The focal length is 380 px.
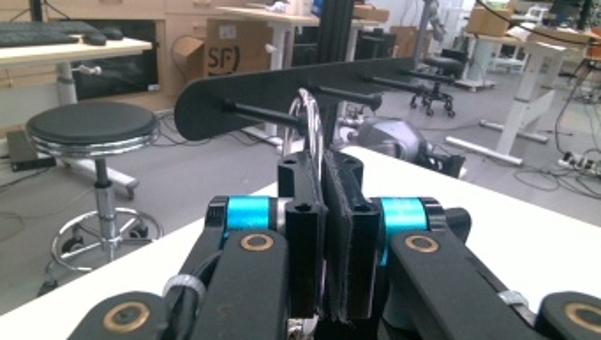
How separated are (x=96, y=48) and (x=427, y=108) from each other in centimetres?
271.8

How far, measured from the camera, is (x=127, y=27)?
2.252 metres

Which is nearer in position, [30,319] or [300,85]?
[300,85]

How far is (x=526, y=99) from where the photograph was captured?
234.3cm

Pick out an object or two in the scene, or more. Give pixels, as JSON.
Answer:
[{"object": "metal key ring", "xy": [312, 124]}]

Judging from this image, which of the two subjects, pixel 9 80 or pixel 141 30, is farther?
pixel 141 30

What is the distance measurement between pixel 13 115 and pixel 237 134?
1197mm

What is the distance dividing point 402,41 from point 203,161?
2.920 metres

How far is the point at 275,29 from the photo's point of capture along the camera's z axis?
2.100 metres

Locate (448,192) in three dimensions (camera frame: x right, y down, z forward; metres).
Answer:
(0.208, 0.033, 0.547)

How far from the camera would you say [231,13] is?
90.25 inches

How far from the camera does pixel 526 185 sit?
84.79 inches

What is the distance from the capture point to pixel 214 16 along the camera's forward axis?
225.2 centimetres

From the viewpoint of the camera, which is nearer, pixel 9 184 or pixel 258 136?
pixel 9 184

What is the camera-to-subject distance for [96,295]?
1.026 ft

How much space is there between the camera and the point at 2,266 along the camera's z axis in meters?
1.148

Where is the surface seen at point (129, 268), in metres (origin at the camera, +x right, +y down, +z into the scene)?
(-0.160, 0.092, 0.348)

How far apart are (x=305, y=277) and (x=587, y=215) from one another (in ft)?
7.606
